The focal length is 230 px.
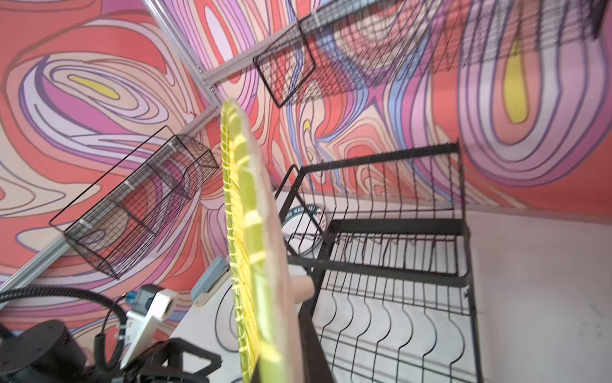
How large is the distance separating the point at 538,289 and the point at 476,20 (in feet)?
1.34

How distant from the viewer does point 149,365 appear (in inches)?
10.11

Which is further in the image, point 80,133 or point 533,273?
point 80,133

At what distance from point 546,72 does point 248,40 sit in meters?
0.58

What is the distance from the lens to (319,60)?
0.53 metres

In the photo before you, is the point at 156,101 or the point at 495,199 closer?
the point at 495,199

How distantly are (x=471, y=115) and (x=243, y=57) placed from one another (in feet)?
1.71

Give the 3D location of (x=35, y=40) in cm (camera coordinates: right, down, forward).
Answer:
(-59.5, -31.2, 45.7)

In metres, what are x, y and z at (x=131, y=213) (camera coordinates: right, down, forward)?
(-0.493, 0.057, 0.607)

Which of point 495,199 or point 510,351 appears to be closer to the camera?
point 510,351

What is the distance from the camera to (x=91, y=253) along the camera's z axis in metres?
0.55

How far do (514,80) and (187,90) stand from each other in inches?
31.30

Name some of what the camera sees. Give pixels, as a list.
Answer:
- yellow plate (246, 221)

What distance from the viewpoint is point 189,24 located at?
63.6cm

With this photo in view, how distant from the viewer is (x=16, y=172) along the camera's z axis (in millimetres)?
444

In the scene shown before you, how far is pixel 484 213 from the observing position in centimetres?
52.7

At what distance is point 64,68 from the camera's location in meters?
0.49

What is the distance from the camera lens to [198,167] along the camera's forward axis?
29.52 inches
